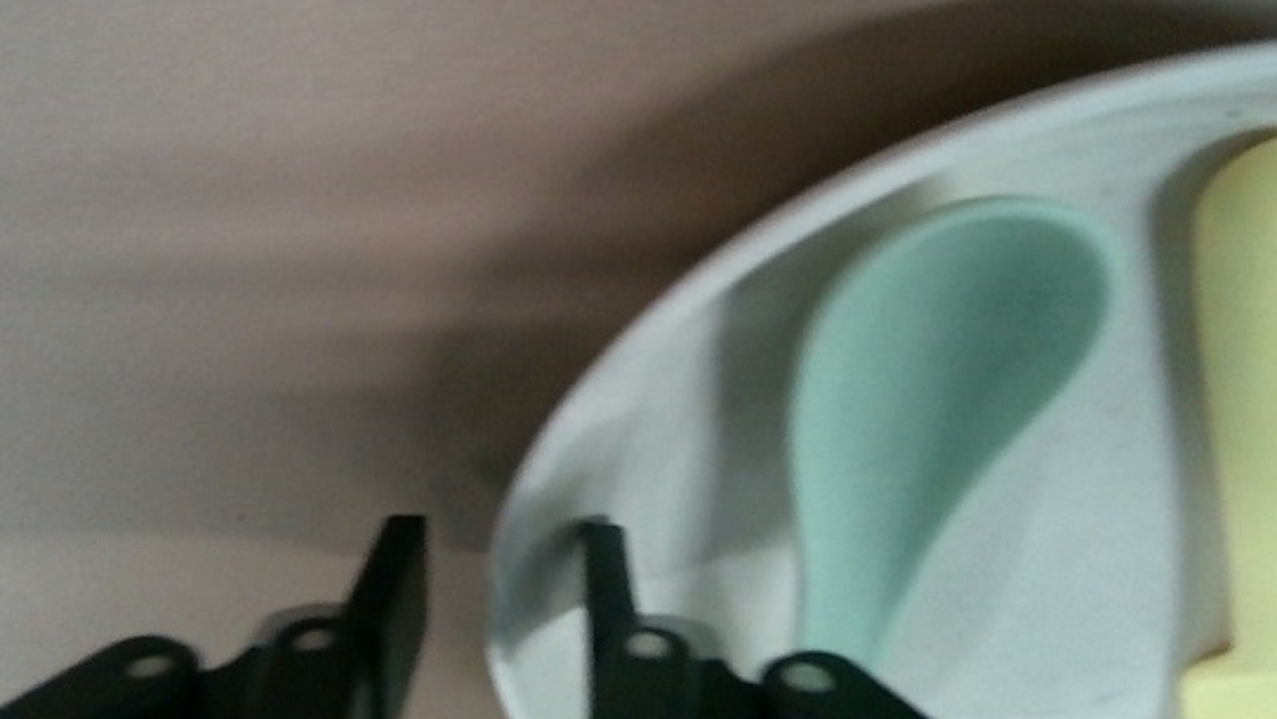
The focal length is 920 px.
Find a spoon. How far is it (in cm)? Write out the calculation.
Pixel: (955, 328)
Edge pixels: (801, 553), (1042, 198)
Span in pixels = √((1042 - 801)² + (553 - 198)²) = 429 px
Physical span ≈ 6.3 cm
Depth = focal length · physical span / span in pixels = 920 · 6.3 / 429 = 13.5 cm
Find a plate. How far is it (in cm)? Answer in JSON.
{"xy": [1070, 592], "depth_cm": 16.7}
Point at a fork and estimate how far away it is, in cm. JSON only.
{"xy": [1242, 694], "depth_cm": 17.5}
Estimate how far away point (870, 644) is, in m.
0.149
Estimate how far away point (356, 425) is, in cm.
15.1
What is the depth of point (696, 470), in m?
0.145
